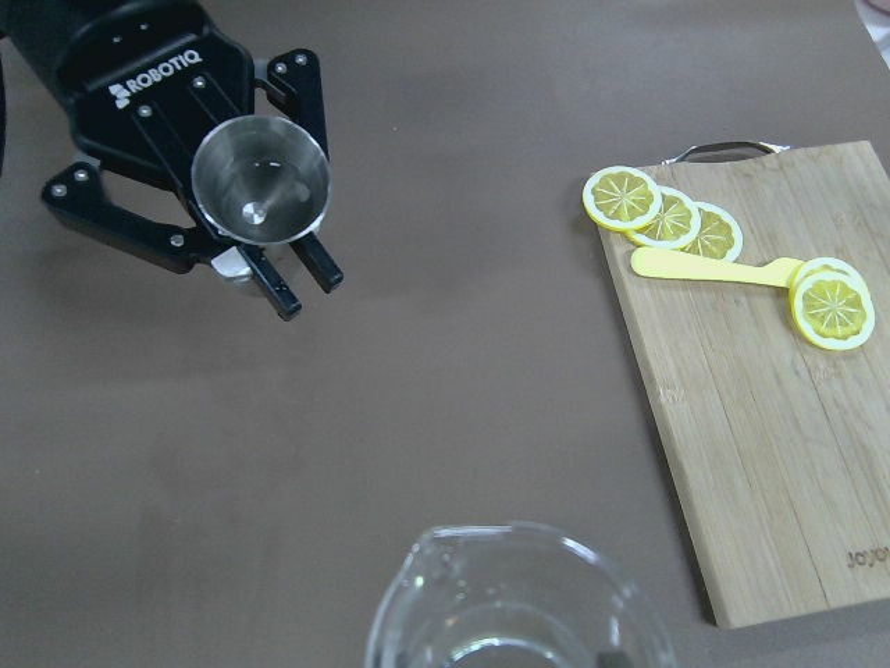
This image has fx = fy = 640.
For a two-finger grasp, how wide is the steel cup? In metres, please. ~0.050 metres
